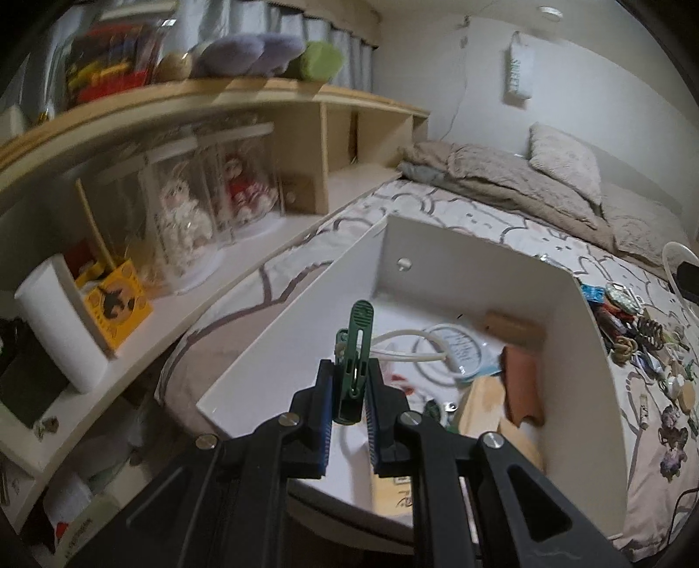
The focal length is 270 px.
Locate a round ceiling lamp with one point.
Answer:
[551,13]

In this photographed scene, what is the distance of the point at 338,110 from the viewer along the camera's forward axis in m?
0.86

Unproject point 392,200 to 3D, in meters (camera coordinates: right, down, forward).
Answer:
(0.128, -0.278, 0.708)

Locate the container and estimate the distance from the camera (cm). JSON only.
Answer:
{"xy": [437, 244], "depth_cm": 32.2}

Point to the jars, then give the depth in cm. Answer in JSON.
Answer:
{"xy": [205, 201], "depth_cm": 38.3}

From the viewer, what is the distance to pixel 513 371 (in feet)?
0.84

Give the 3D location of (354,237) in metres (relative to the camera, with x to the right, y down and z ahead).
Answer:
(0.016, -0.121, 0.510)

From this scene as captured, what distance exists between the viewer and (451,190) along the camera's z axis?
876 mm

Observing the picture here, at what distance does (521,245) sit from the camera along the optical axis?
609mm

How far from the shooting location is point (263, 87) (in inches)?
10.88

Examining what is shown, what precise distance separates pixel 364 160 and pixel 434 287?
0.95 meters

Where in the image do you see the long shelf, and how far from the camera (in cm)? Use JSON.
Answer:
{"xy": [209, 94], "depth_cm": 21.4}

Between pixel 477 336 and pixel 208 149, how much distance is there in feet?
1.63

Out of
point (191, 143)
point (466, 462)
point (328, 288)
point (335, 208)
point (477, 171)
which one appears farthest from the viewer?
point (477, 171)

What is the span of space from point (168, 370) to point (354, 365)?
290 millimetres

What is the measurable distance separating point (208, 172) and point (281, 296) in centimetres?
25.2

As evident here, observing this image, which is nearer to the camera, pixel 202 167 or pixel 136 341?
pixel 136 341

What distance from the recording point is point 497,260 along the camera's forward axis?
293mm

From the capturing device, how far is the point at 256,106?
343mm

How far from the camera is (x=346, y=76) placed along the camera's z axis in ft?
2.85

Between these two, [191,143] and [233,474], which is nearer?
[233,474]
